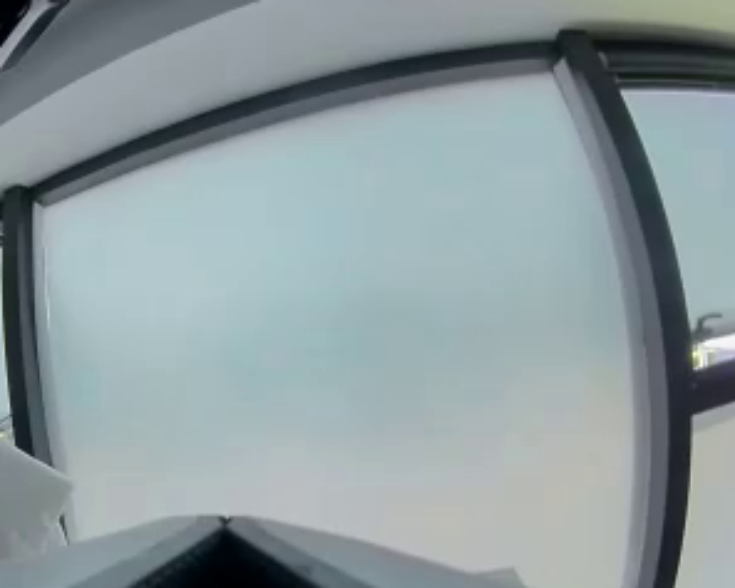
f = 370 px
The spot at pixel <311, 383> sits 85.8 cm from the camera.
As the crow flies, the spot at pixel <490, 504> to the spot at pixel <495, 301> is 46.6 cm.
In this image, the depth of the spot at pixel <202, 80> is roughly 76.1 cm.
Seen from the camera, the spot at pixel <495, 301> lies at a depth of 89.4 cm.
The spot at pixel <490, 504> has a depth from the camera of 83.7 cm.
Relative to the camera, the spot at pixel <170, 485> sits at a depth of 81.2 cm.
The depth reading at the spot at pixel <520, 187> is 93.1 cm.
